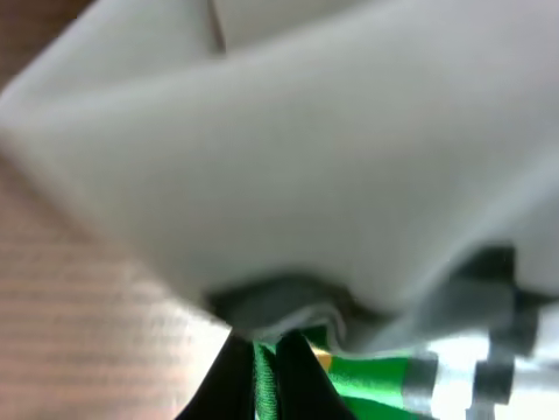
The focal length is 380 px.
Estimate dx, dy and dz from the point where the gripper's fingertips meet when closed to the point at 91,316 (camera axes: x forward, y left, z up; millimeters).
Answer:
(1, 45, 6)

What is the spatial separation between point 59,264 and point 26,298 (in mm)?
15

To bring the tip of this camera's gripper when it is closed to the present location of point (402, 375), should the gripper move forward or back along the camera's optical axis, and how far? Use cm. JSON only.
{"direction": "forward", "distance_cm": 2.0}

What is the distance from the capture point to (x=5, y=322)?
9.4cm

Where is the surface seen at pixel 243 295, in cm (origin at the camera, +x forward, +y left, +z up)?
(9.7, 0.9, -2.2)

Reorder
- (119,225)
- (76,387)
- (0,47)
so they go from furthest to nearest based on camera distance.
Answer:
(76,387) > (119,225) > (0,47)

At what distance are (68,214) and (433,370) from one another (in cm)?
11.0

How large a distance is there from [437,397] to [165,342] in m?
0.084

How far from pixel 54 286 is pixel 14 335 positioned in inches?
0.86

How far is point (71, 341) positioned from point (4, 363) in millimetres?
21

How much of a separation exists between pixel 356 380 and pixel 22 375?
0.320 ft

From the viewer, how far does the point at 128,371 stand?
109 millimetres

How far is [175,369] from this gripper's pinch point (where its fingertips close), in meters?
0.033

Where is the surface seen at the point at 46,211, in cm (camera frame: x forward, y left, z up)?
(8.0, 5.1, 0.0)

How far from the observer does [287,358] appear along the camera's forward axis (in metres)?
0.073

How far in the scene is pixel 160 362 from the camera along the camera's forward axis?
0.108 metres

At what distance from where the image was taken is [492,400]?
12.1 cm

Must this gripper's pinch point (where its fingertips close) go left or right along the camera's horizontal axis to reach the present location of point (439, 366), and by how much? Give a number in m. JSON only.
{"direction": "right", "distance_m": 0.052}

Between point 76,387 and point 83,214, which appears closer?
point 83,214

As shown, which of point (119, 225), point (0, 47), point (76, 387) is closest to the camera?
point (0, 47)

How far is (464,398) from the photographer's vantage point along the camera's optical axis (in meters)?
0.119

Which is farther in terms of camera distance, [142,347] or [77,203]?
[142,347]

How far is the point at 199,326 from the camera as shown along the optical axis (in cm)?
10.3

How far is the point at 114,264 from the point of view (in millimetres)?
89

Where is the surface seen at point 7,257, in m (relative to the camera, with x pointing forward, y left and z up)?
(0.085, 0.063, -0.011)

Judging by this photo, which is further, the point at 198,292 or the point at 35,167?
the point at 198,292

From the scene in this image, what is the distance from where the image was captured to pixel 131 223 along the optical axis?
0.085 metres
